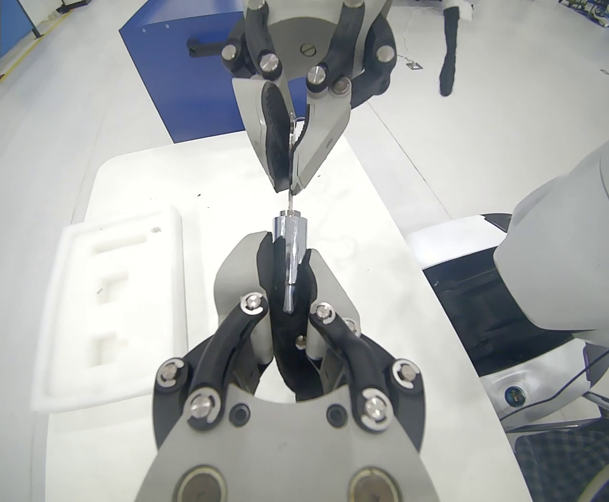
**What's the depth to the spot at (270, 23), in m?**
~0.098 meters

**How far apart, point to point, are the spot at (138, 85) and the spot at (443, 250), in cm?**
~261.8 centimeters

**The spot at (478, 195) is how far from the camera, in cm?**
~127.0 centimeters

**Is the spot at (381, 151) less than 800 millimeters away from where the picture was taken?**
no

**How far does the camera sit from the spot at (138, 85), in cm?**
~187.6 centimeters

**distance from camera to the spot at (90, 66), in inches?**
~83.9 inches

